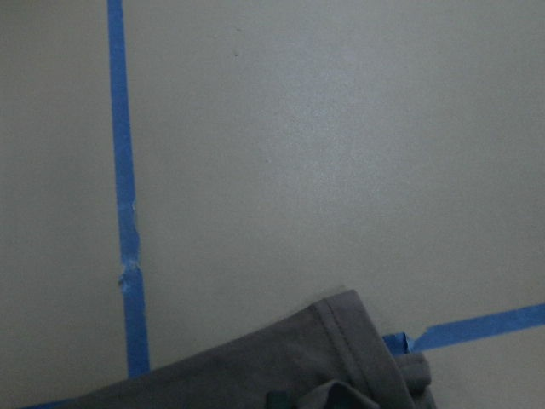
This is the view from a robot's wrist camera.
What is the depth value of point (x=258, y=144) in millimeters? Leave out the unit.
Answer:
231
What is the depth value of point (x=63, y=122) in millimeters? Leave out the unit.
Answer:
231
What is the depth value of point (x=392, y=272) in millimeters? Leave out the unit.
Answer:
204
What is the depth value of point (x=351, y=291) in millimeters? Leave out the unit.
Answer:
198
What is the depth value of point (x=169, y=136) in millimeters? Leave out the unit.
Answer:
230
